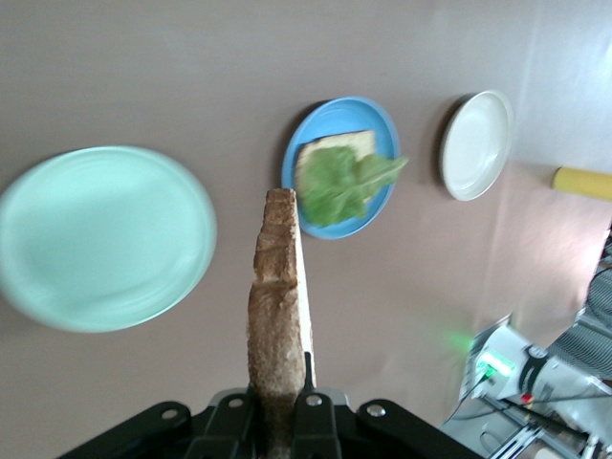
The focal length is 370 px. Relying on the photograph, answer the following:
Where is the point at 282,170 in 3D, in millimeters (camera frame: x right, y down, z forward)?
(-34, -80, 474)

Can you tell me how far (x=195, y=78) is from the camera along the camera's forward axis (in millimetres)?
397

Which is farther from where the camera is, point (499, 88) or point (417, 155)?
point (499, 88)

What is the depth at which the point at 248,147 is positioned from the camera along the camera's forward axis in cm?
45.6

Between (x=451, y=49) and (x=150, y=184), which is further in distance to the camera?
(x=451, y=49)

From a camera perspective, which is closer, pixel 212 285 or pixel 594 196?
pixel 212 285

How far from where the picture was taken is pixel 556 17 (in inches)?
28.86

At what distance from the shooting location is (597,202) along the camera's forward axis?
118.5 cm

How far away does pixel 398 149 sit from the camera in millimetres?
602

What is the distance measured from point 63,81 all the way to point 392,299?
60.8 centimetres

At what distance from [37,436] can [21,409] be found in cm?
4.4

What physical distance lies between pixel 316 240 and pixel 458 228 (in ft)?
1.198

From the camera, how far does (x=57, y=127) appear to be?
0.342 m

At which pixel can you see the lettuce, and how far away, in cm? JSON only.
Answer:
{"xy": [344, 181], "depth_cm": 51.0}

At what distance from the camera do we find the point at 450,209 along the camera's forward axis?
73.6 cm

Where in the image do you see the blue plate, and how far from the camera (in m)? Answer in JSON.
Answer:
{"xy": [377, 119], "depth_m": 0.532}

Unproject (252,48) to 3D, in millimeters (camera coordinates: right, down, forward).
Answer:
(-64, -212, 421)

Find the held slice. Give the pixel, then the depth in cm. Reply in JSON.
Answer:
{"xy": [278, 316], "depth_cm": 12.9}

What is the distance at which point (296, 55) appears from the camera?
454mm

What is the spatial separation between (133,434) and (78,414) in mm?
438
